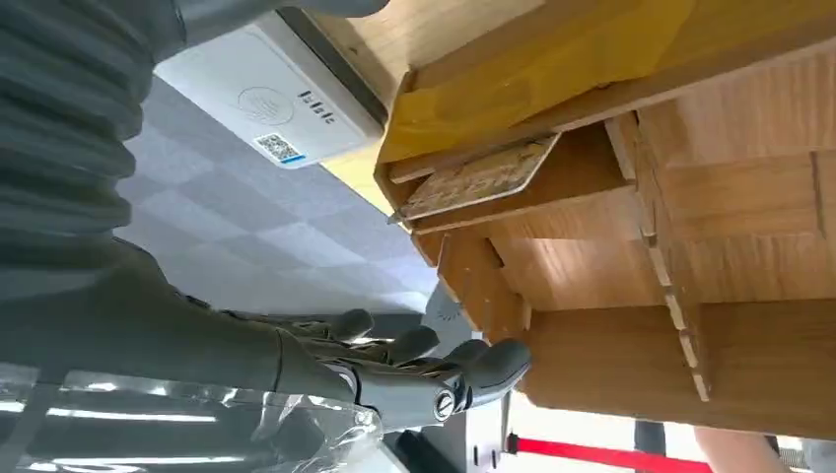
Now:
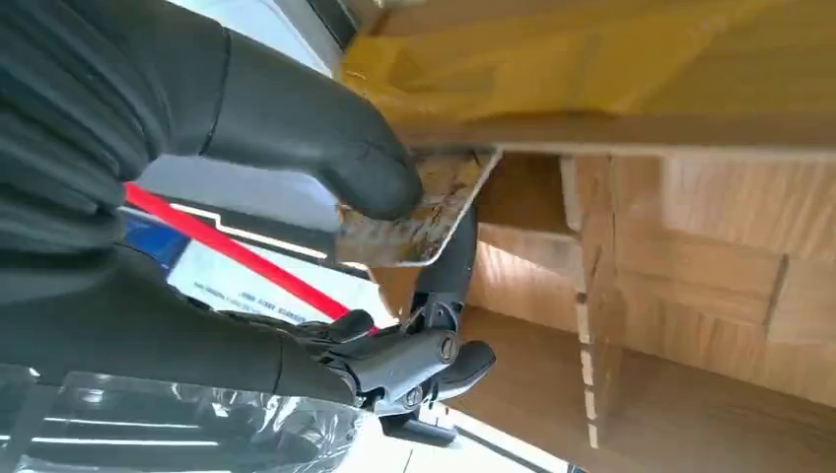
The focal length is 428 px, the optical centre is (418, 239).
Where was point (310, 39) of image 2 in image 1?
[295, 58]
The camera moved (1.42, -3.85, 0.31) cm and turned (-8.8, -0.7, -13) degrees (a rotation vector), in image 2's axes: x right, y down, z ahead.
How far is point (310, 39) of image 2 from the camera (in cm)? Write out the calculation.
Match in image 1: (295, 58)
Lens distortion: small
Without the rotation = (295, 58) rotated by (8.8, 0.7, 13) degrees = (345, -50)
Shift in y = -50 - 39 = -89 px
Pixels from centre = -50 - 239 = -289 px
Depth = (focal length × move down - pixels from centre × move ahead) / shift = (428 × (-3.85) - (-289) × 0.31) / (-89) = (-1647.8 - (-89.59)) / (-89) = -1558.21 / (-89) = 17.5 cm
